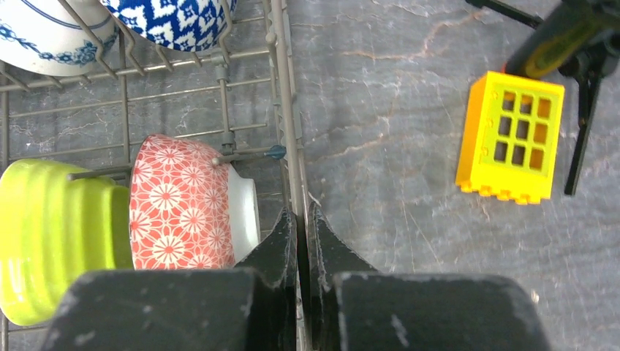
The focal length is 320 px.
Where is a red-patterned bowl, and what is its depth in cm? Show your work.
Location: (183, 205)
Endpoints: (131, 201), (256, 201)
Size in the image = 256 − 131 = 125 px
Physical size ≈ 6.6 cm
Depth = focal length × physical size ÷ size in the image = 320 × 6.6 ÷ 125 = 16.9 cm
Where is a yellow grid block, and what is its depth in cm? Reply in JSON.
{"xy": [512, 140], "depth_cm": 25.6}
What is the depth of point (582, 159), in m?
0.27
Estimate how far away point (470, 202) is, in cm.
28.4
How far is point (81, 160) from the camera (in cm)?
30.7
